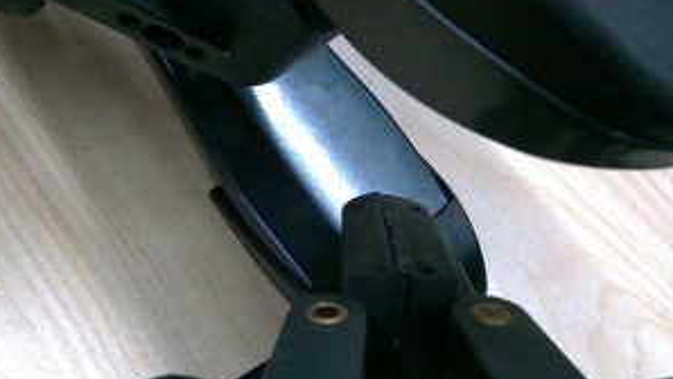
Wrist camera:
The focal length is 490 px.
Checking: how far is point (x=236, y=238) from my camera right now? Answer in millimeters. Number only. 126
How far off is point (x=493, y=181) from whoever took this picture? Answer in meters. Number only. 0.147
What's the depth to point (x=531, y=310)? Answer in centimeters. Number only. 13.4
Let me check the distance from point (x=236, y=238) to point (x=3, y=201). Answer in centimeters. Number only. 5.7
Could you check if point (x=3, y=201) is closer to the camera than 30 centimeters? yep
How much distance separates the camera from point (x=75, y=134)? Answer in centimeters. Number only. 12.8
